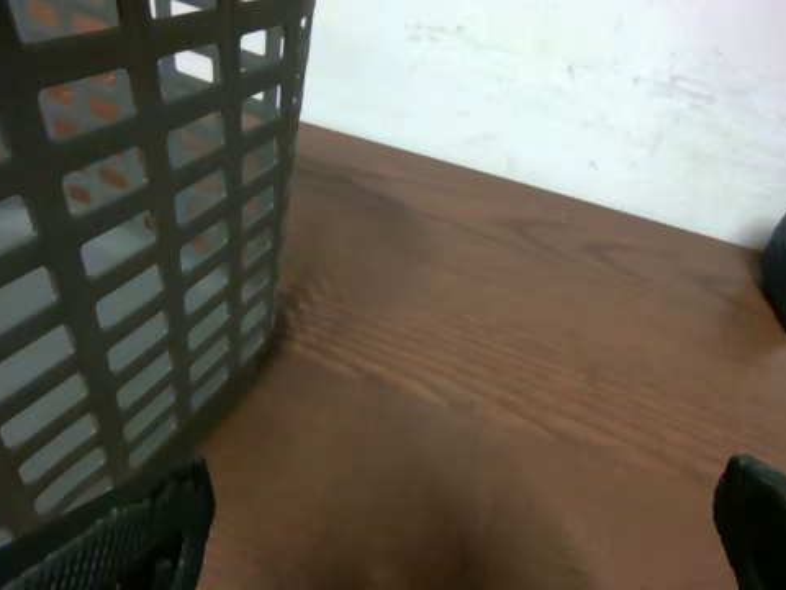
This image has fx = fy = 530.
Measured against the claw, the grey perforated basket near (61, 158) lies left.
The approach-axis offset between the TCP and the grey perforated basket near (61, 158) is 64 millimeters.
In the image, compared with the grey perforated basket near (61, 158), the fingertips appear lower.
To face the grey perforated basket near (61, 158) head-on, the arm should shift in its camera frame up.
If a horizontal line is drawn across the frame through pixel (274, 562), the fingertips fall above it.
